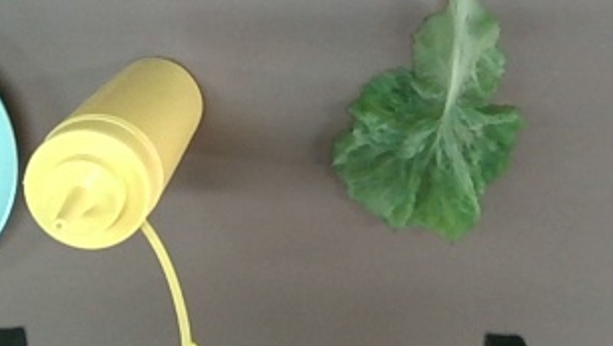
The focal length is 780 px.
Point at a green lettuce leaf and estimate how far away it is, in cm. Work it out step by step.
Position in the image: (422, 151)
Endpoints: (369, 210), (504, 62)
Size in the image = √((504 − 369)² + (210 − 62)²) = 200 px
True size ≈ 13.7 cm
Depth = focal length × true size ÷ size in the image = 780 × 13.7 ÷ 200 = 53.4 cm
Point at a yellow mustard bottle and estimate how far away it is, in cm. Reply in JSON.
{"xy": [98, 175], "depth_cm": 36.0}
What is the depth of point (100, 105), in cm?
41.0
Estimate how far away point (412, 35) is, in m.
0.52
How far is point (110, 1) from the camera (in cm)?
51.7
